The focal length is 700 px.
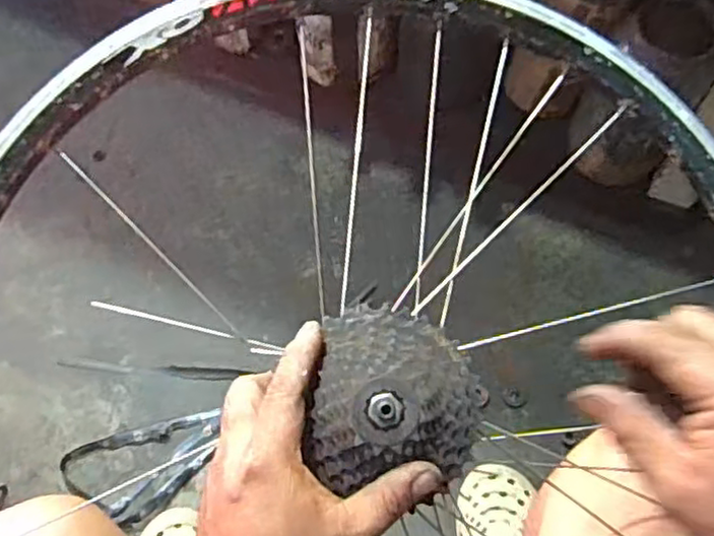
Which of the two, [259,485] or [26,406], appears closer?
[259,485]

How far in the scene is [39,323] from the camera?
1078 millimetres

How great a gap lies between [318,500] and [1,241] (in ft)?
3.046

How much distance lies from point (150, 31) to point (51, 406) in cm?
73.6

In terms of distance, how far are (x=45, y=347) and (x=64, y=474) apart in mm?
201

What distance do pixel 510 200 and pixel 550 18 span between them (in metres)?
0.703

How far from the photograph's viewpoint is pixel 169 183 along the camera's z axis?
118.7cm

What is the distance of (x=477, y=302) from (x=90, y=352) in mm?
606

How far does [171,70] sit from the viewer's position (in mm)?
1276

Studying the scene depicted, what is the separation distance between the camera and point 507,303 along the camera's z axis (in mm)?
1140

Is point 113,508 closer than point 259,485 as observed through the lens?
No

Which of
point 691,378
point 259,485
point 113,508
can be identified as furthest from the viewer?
point 113,508

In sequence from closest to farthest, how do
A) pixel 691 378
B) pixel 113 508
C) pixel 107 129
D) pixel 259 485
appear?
pixel 691 378 → pixel 259 485 → pixel 113 508 → pixel 107 129

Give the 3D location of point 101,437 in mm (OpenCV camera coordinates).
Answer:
(-381, 255, 1015)

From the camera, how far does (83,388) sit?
104.0 centimetres

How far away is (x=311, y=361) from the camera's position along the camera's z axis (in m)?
0.389

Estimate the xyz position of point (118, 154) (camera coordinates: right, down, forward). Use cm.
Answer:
(-41.1, -18.2, 126.3)

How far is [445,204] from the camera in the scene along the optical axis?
4.020 feet

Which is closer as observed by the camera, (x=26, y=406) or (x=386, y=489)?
(x=386, y=489)

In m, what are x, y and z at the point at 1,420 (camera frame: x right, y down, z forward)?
(-0.531, 0.233, 1.026)

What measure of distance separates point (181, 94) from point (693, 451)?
44.43 inches

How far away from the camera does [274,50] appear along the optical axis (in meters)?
1.222

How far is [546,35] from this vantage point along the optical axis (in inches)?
19.49
